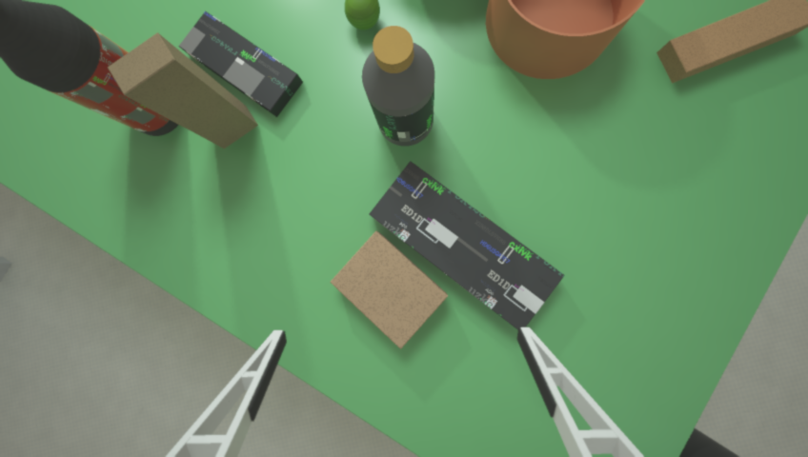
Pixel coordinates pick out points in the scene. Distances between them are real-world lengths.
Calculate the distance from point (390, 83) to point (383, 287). About 189 millimetres
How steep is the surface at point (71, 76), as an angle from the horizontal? About 90°
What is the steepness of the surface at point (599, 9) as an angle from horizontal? About 0°
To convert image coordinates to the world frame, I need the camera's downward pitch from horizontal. About 83°
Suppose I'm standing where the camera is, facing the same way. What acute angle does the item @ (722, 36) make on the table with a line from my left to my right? About 21°
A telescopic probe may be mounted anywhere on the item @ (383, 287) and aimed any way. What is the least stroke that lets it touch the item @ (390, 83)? About 100 millimetres
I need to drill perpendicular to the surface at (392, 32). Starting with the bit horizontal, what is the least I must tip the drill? About 90°
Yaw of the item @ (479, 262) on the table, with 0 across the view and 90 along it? About 38°
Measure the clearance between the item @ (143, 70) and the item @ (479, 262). About 172 millimetres
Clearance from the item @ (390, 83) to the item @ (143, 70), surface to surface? About 140 millimetres
